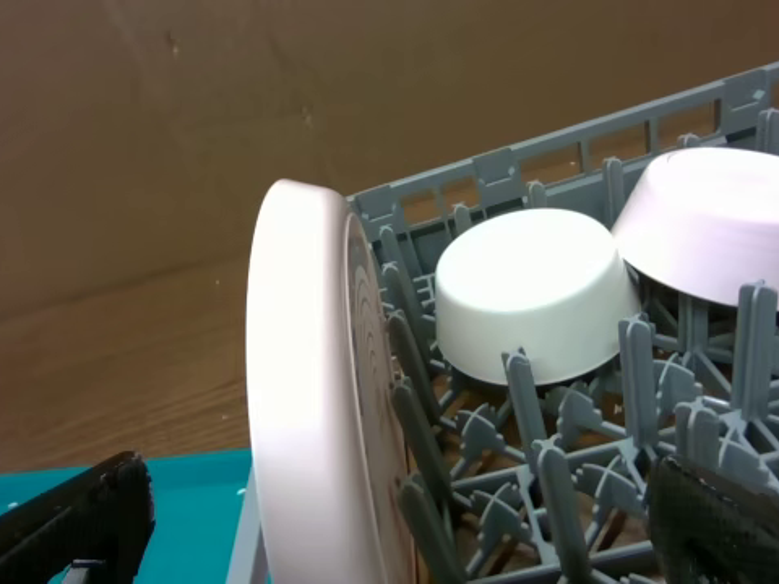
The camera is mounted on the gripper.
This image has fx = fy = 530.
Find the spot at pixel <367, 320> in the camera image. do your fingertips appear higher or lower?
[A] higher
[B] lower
[B] lower

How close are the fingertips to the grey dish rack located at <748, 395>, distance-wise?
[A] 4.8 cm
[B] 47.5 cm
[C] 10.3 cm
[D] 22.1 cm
[D] 22.1 cm

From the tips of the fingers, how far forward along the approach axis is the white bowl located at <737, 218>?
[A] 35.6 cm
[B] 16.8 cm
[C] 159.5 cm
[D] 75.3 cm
[B] 16.8 cm

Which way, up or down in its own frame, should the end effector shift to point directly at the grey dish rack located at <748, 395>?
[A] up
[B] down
[B] down

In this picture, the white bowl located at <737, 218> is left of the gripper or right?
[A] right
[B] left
[A] right

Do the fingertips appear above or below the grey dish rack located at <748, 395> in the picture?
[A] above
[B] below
[B] below

